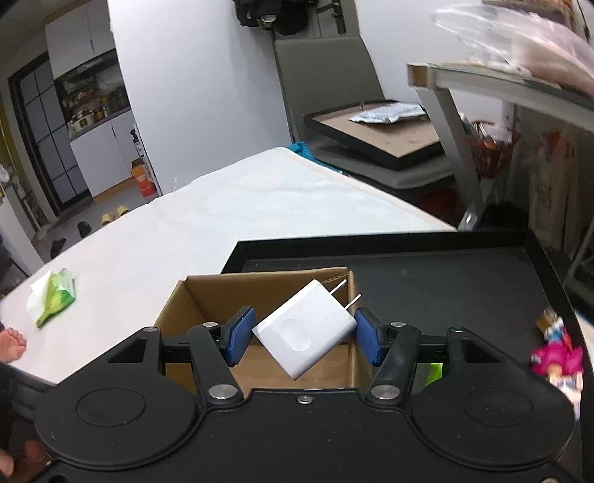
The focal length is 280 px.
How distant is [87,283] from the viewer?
424mm

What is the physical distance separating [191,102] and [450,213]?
4.612 ft

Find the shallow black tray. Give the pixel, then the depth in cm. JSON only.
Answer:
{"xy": [427, 267], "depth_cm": 31.0}

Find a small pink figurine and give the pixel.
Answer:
(557, 357)

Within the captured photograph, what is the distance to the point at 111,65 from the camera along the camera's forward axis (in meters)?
1.884

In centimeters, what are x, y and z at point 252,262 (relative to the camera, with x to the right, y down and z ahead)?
(-7.3, 2.5, 37.9)

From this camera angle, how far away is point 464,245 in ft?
1.018

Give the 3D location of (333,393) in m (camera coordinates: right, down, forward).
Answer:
(0.007, 0.035, 0.057)

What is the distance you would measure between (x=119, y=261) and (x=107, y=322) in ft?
0.549

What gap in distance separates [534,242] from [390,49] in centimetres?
86.4

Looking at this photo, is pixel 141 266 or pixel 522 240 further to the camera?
pixel 141 266

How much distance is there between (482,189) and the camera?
0.597m

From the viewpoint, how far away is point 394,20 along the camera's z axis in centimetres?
68.3

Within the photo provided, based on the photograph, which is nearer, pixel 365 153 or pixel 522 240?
pixel 522 240

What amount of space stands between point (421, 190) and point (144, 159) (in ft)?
5.609

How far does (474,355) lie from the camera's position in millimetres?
73

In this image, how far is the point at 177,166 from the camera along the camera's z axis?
57.12 inches

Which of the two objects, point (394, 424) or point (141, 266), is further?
point (141, 266)

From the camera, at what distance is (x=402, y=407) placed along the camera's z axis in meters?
0.052
